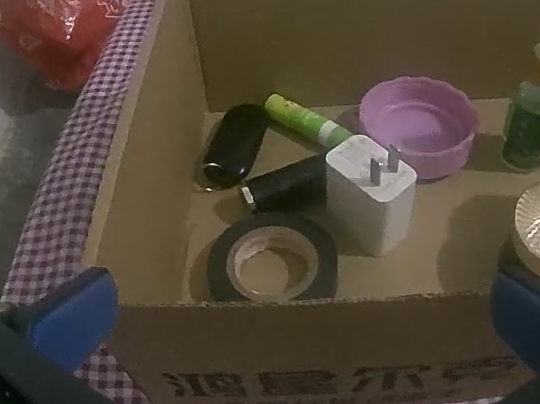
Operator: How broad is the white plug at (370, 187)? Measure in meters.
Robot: Roughly 0.058 meters.
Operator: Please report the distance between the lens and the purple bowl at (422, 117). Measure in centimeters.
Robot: Roughly 37.3 centimeters.
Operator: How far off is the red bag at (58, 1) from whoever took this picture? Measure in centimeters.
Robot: Roughly 94.8 centimeters.
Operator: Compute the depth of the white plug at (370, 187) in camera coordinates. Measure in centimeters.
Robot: Roughly 27.9 centimeters.
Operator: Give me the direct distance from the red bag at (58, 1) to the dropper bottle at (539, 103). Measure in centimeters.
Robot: Roughly 88.1 centimeters.
